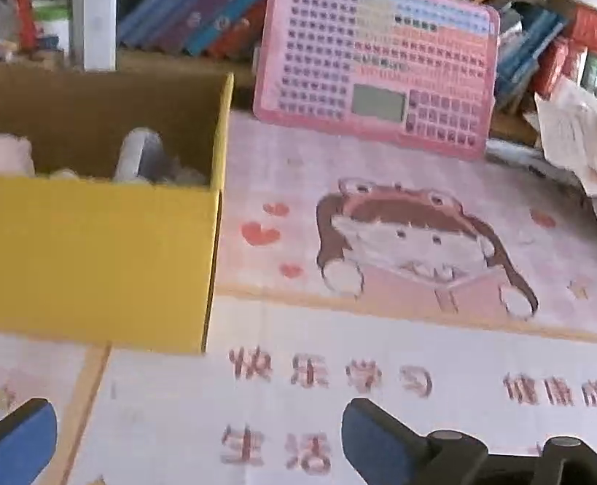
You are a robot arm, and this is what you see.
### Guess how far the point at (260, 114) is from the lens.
around 0.675 m

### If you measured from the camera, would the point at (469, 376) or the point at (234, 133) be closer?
the point at (469, 376)

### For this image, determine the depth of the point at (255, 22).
around 0.717 m

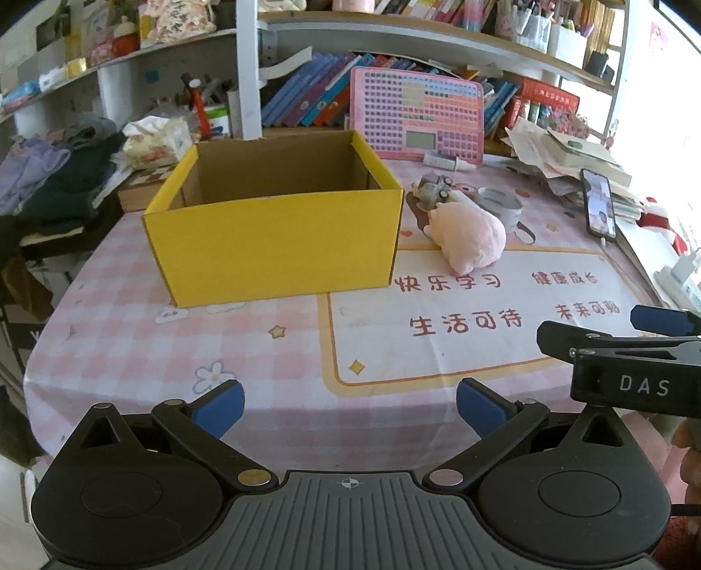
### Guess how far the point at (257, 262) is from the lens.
around 0.308 m

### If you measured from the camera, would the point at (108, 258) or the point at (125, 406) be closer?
the point at (125, 406)

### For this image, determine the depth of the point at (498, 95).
around 0.655 m

